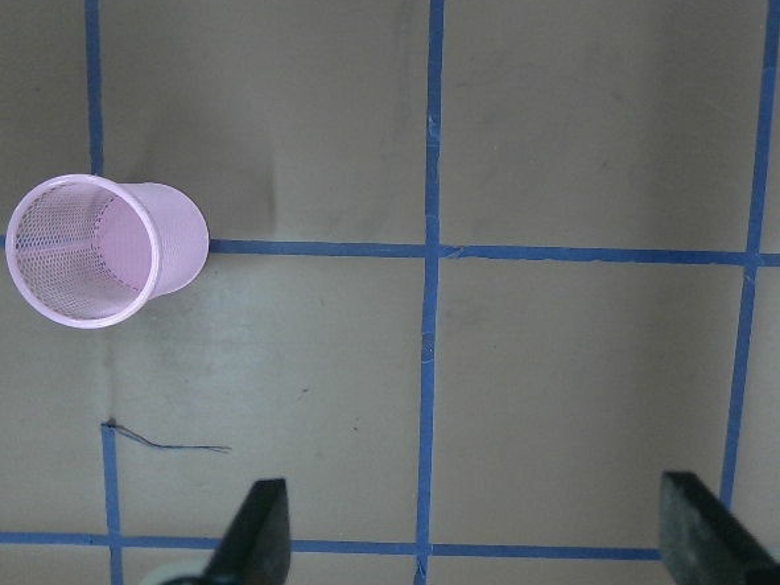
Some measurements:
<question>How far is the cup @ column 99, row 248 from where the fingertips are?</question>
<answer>approx 38.9 cm</answer>
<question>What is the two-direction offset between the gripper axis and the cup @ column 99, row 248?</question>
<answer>25.1 cm left and 4.0 cm up</answer>
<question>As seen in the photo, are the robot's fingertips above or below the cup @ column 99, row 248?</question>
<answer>below</answer>
